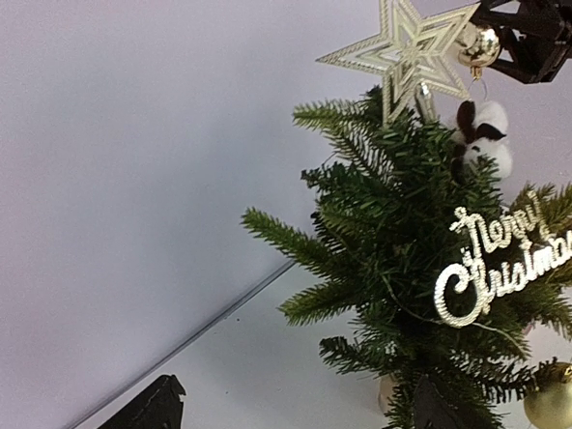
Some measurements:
### Which side edge of the frame is the shiny gold bauble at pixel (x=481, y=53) farthest from: left or right?
[A] right
[B] left
[B] left

### With only the camera's flash as light, would the star receive more flash light than the shiny gold bauble?
[A] yes
[B] no
[A] yes

### With equal real widths, which would appear wider in the image: the star or the shiny gold bauble?
[A] the star
[B] the shiny gold bauble
[A] the star

